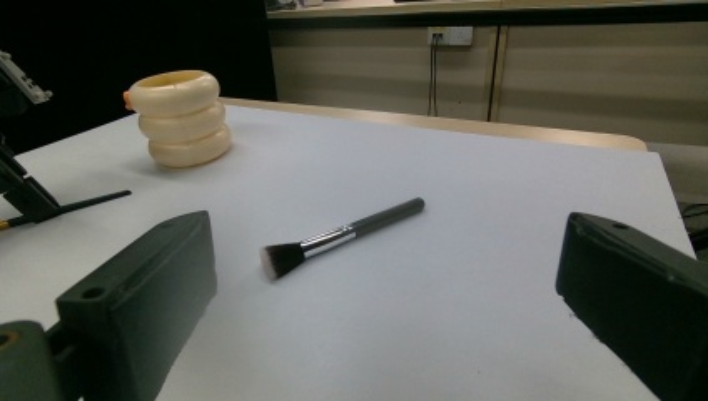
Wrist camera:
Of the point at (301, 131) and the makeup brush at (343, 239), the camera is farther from the point at (301, 131).
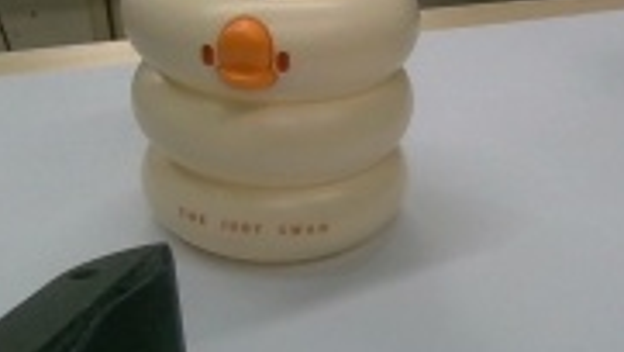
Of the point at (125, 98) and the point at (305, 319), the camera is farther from the point at (125, 98).
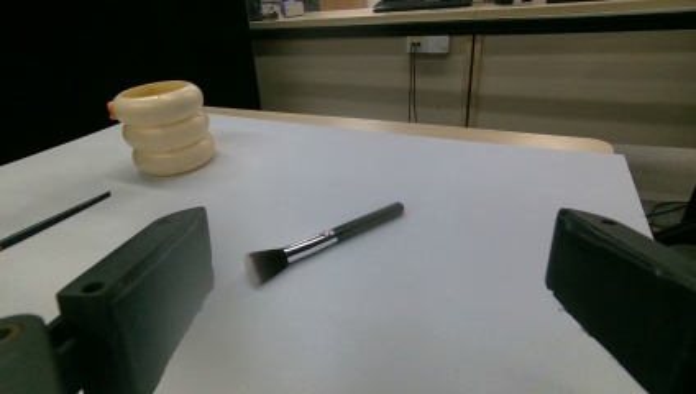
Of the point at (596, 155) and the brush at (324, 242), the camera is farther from the point at (596, 155).
